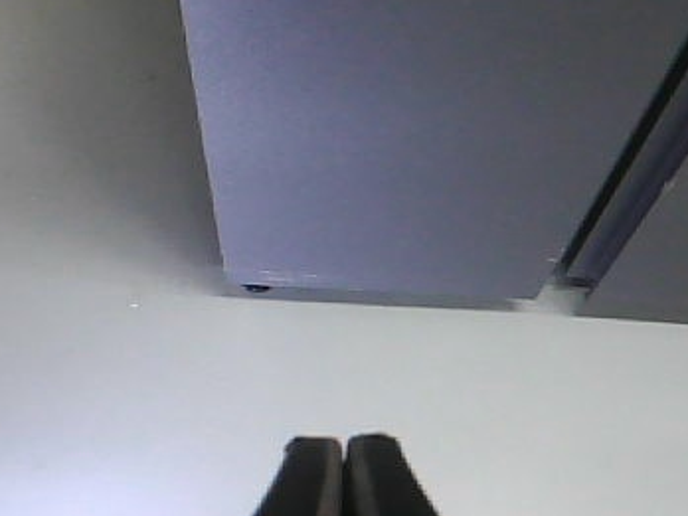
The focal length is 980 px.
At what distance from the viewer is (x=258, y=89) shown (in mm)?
763

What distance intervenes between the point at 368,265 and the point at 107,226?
1.105ft

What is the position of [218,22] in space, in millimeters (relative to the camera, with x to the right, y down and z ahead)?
(-88, -167, 696)

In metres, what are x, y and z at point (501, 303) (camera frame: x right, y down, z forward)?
(0.184, 0.054, 1.124)

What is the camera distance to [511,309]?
1.12 m

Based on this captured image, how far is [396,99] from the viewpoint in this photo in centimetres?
76.8

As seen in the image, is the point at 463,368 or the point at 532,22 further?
the point at 463,368

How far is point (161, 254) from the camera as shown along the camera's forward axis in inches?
45.13

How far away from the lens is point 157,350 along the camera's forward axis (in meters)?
1.10

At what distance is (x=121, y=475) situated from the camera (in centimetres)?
104.7

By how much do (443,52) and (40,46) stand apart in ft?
2.40

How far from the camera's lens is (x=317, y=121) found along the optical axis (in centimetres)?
79.7

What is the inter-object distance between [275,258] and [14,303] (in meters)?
0.33

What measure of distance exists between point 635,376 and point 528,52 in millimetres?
512

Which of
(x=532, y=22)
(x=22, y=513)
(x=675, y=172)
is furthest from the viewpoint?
(x=22, y=513)

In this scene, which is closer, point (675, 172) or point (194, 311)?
point (675, 172)

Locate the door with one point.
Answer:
(386, 40)

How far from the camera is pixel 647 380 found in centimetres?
108.9
